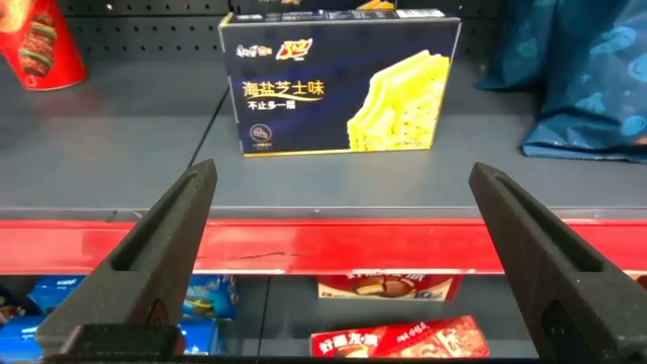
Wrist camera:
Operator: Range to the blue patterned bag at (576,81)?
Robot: 25.3 centimeters.
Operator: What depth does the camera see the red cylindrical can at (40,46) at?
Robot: 34.7 centimeters.
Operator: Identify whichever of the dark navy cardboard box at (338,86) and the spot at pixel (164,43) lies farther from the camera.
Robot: The spot at pixel (164,43).
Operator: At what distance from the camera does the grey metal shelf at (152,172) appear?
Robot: 26.3 centimeters.
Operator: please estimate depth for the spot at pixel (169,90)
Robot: 37.5 centimeters.
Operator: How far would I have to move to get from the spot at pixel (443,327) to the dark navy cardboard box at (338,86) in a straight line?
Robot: 38.5 centimeters.
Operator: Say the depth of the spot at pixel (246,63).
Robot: 22.6 centimeters.
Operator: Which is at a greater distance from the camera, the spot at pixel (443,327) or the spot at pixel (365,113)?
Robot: The spot at pixel (443,327).
